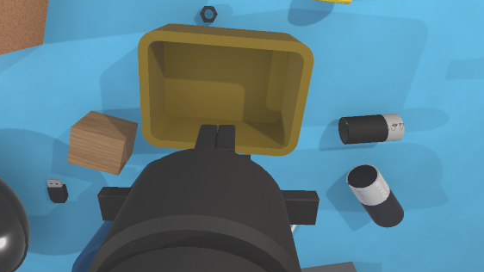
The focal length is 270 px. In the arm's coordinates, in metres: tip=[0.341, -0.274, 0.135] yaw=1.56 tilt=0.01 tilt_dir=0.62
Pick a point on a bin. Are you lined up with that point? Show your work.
Bin: pixel (223, 86)
Going straight down, the gripper lands at: (223, 87)
Error right in the picture ≈ 0.000 m
Error up in the picture ≈ 0.002 m
Picture right, in the arm's axes = (cos(yaw), sin(yaw)) = (cos(1.56), sin(1.56)) = (0.011, 1.000)
Picture up, in the arm's axes = (-sin(yaw), cos(yaw)) = (-1.000, 0.011)
Move = error right * picture right + error up * picture up = 0.000 * (0.011, 1.000) + 0.002 * (-1.000, 0.011) = (-0.002, 0.000) m
New position = tip + move = (0.341, -0.274) + (-0.002, 0.000) = (0.339, -0.274) m
Distance to move = sqrt((-0.002)^2 + 0.000^2) = 0.002 m
Lined up (within 0.02 m)? 0.002 < 0.02, so yes
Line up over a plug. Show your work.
Plug: pixel (57, 190)
Going straight down, the gripper lands at: (223, 87)
Error right in the picture ≈ -0.182 m
Error up in the picture ≈ -0.120 m
Picture right, in the arm's axes = (cos(yaw), sin(yaw)) = (cos(1.56), sin(1.56)) = (0.011, 1.000)
Picture up, in the arm's axes = (-sin(yaw), cos(yaw)) = (-1.000, 0.011)
Move = error right * picture right + error up * picture up = -0.182 * (0.011, 1.000) + (-0.120) * (-1.000, 0.011) = (0.118, -0.183) m
New position = tip + move = (0.341, -0.274) + (0.118, -0.183) = (0.459, -0.457) m
Distance to move = sqrt(0.118^2 + (-0.183)^2) = 0.218 m
Lined up already (within 0.02 m)? 0.218 >= 0.02, so no
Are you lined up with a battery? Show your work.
Battery: pixel (371, 128)
Going straight down, the gripper lands at: (223, 87)
Error right in the picture ≈ 0.135 m
Error up in the picture ≈ -0.030 m
Picture right, in the arm's axes = (cos(yaw), sin(yaw)) = (cos(1.56), sin(1.56)) = (0.011, 1.000)
Picture up, in the arm's axes = (-sin(yaw), cos(yaw)) = (-1.000, 0.011)
Move = error right * picture right + error up * picture up = 0.135 * (0.011, 1.000) + (-0.030) * (-1.000, 0.011) = (0.031, 0.135) m
New position = tip + move = (0.341, -0.274) + (0.031, 0.135) = (0.372, -0.139) m
Distance to move = sqrt(0.031^2 + 0.135^2) = 0.139 m
Lined up (within 0.02 m)? 0.139 >= 0.02, so no
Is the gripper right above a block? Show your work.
Block: pixel (102, 142)
Going straight down, the gripper lands at: (223, 87)
Error right in the picture ≈ -0.106 m
Error up in the picture ≈ -0.041 m
Picture right, in the arm's axes = (cos(yaw), sin(yaw)) = (cos(1.56), sin(1.56)) = (0.011, 1.000)
Picture up, in the arm's axes = (-sin(yaw), cos(yaw)) = (-1.000, 0.011)
Move = error right * picture right + error up * picture up = -0.106 * (0.011, 1.000) + (-0.041) * (-1.000, 0.011) = (0.040, -0.106) m
New position = tip + move = (0.341, -0.274) + (0.040, -0.106) = (0.381, -0.380) m
Distance to move = sqrt(0.040^2 + (-0.106)^2) = 0.113 m
Lined up (within 0.02 m)? 0.113 >= 0.02, so no
